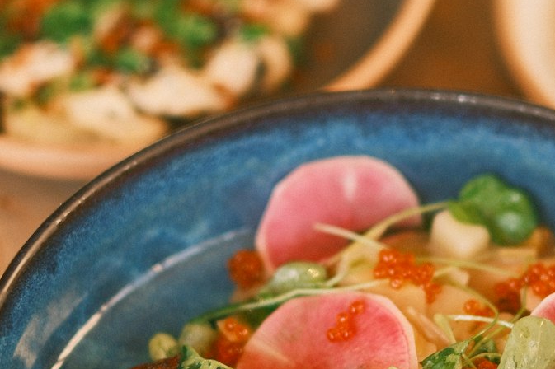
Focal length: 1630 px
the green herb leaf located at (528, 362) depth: 40.2 cm
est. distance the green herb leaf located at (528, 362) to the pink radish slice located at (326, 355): 5.5 cm
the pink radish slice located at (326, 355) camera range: 42.3 cm
